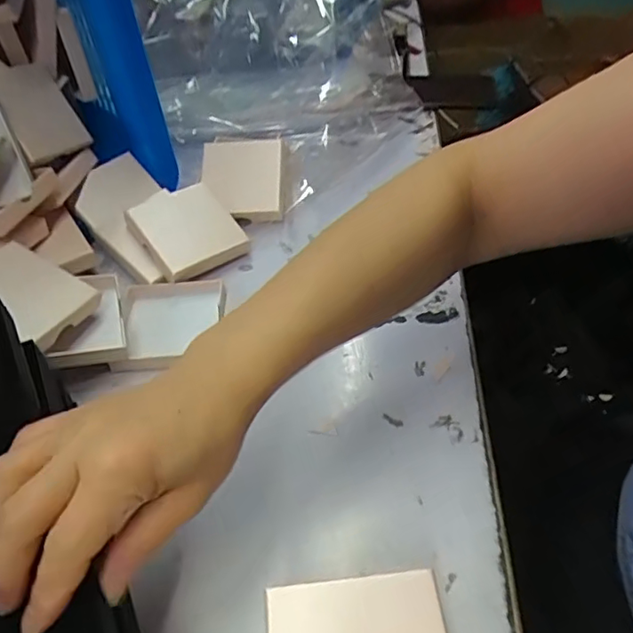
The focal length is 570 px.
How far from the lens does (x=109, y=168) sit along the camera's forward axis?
527mm

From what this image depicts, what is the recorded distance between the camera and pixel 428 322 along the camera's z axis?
0.441 meters

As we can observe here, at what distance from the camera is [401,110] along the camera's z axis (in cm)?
65.3

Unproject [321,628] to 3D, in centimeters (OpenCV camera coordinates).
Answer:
(0.2, 13.8, 25.3)

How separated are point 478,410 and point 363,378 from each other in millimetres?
81

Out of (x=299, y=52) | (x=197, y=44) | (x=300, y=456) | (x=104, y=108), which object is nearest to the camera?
(x=300, y=456)

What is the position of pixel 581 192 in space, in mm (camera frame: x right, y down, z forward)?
(142, -66, 305)

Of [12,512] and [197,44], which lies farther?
[197,44]

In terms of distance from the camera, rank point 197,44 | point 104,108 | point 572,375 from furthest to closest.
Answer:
point 572,375, point 197,44, point 104,108

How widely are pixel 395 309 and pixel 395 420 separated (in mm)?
85

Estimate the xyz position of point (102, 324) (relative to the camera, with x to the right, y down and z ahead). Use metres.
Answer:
(-0.164, 0.006, 0.440)

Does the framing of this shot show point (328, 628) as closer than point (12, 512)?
No

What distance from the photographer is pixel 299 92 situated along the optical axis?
633mm

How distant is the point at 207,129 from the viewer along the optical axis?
596 mm

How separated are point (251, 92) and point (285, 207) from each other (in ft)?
0.595

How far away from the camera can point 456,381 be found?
40.0 cm

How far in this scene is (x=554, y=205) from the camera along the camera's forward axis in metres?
0.311

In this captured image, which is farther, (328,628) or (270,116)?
(270,116)

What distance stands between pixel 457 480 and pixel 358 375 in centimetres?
10.0

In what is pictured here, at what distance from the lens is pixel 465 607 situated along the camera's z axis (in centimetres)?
29.8

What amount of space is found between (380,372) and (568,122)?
0.200 meters

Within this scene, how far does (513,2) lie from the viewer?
1.694 meters

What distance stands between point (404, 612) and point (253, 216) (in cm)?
36.9
